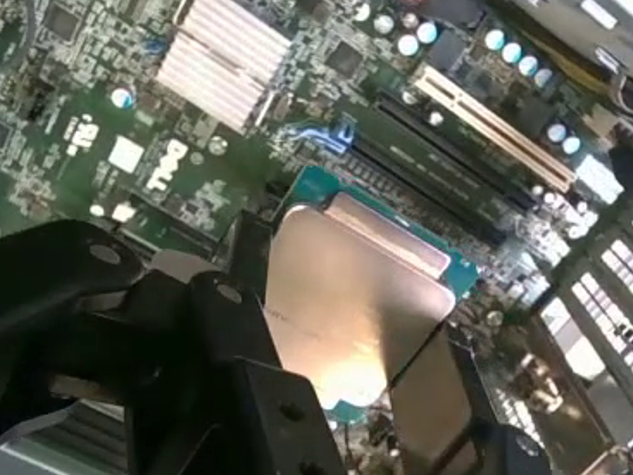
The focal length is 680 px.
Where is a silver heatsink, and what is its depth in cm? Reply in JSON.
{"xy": [223, 63], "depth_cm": 28.4}
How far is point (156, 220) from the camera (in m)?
0.324
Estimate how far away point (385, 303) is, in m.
0.146
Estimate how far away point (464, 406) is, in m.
0.129
